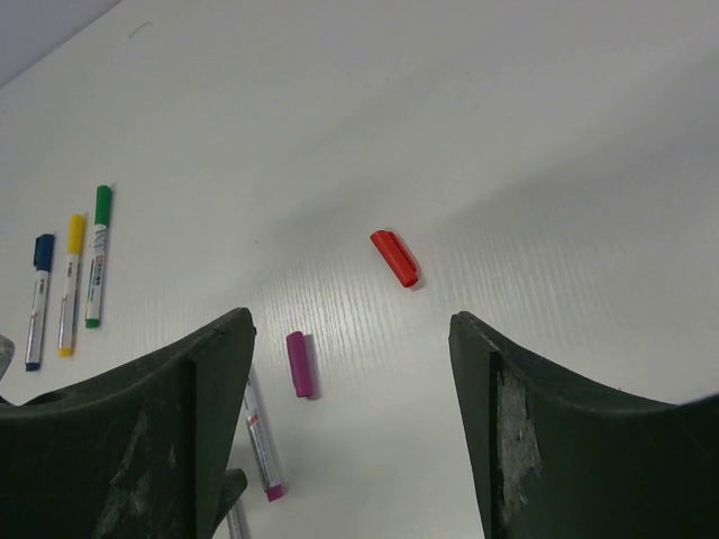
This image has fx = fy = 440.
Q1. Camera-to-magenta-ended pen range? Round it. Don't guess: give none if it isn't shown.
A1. Approximately 11 inches.

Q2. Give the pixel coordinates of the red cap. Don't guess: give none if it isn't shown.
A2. (x=393, y=258)

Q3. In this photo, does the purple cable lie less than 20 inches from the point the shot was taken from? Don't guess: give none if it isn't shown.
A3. none

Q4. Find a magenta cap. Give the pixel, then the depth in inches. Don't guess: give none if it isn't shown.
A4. (x=299, y=363), 11 inches

